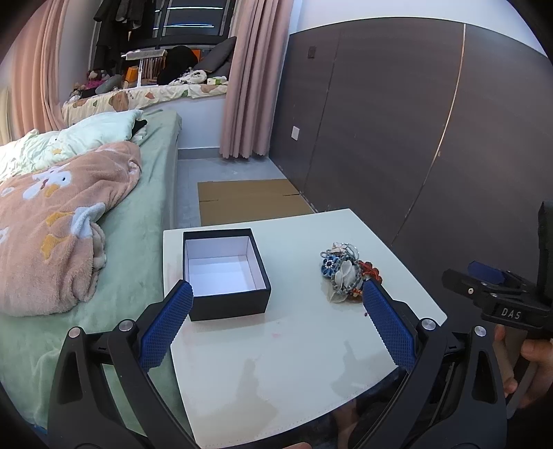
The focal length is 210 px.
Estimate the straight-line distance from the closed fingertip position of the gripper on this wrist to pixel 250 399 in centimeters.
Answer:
19.0

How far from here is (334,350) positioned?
0.883 ft

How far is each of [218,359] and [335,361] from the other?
16.5cm

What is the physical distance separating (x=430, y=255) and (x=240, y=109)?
1.555m

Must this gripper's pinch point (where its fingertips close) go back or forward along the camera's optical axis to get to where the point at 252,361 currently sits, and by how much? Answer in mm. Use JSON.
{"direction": "forward", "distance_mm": 106}

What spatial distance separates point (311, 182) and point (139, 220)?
1.041 metres

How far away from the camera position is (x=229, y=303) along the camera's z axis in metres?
0.263

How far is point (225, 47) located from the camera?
4.598ft

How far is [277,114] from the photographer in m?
1.676

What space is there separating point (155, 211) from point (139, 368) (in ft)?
1.772

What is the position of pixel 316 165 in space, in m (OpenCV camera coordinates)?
(0.237, -0.341, 1.241)

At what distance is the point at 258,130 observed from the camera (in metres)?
1.676

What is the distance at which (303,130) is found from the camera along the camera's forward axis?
4.386 feet

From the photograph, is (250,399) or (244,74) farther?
(244,74)

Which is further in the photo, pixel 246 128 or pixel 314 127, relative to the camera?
pixel 246 128

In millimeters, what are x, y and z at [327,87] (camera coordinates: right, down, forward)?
(303, -808, 1071)

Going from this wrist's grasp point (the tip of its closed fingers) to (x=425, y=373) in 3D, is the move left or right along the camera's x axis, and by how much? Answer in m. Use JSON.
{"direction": "right", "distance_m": 0.046}

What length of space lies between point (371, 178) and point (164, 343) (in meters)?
0.957

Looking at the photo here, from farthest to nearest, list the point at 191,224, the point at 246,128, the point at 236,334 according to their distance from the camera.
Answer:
the point at 246,128, the point at 191,224, the point at 236,334

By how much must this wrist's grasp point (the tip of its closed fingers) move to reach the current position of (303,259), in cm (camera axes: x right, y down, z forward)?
(5.7, 4.6, 31.6)

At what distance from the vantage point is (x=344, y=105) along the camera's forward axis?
97.1 cm

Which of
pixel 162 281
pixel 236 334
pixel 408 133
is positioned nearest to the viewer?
pixel 236 334

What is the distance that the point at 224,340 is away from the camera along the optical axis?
25.4 cm

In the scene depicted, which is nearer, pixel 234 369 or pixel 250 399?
pixel 250 399

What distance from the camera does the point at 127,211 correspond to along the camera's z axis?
459 mm

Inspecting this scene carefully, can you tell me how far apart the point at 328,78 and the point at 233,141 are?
88.8 cm

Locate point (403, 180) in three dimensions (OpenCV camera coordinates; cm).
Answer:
(49.5, -16.1, 71.2)
